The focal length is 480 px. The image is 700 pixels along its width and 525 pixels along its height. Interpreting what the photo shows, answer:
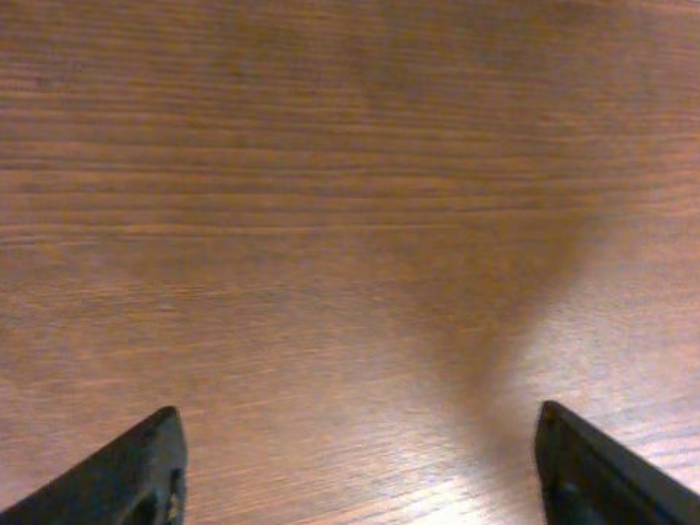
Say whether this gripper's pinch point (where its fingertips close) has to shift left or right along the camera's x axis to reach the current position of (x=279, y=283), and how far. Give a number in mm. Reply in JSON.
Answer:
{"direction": "left", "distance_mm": 32}

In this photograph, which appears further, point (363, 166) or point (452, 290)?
point (452, 290)

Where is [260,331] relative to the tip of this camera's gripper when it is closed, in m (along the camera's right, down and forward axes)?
(-0.040, -0.004, 0.110)

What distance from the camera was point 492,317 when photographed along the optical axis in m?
0.24

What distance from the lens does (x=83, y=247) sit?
182mm

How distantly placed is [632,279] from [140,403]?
0.848ft

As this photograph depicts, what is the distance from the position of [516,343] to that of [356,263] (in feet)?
0.33

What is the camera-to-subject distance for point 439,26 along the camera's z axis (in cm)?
20.8

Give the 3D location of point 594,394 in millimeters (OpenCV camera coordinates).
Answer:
(141, 76, 266)

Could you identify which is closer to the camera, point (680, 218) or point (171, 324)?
point (171, 324)

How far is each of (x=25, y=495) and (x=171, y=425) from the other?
0.491 ft

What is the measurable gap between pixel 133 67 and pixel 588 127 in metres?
0.21

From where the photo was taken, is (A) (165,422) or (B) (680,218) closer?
(A) (165,422)

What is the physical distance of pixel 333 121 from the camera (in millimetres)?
201

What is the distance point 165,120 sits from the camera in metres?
0.18

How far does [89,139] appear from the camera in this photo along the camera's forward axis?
177 millimetres

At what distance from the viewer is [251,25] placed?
18.6 centimetres

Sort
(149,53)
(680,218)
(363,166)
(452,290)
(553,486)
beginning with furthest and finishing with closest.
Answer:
(680,218) > (452,290) > (363,166) > (149,53) > (553,486)

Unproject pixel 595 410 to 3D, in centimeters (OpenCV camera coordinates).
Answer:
(14.3, 8.6, 26.9)

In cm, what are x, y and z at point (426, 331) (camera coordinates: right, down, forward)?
(3.7, 3.4, 22.9)

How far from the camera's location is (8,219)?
17.4 centimetres

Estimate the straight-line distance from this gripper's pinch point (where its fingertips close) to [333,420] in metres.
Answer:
0.13

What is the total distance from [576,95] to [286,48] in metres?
0.14

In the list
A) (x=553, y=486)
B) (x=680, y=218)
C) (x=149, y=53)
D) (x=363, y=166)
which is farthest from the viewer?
(x=680, y=218)

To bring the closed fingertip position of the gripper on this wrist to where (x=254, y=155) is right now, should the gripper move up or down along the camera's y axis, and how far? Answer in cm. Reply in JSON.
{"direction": "up", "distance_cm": 7.7}

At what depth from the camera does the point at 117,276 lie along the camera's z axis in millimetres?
187

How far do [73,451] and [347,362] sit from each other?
0.12 meters
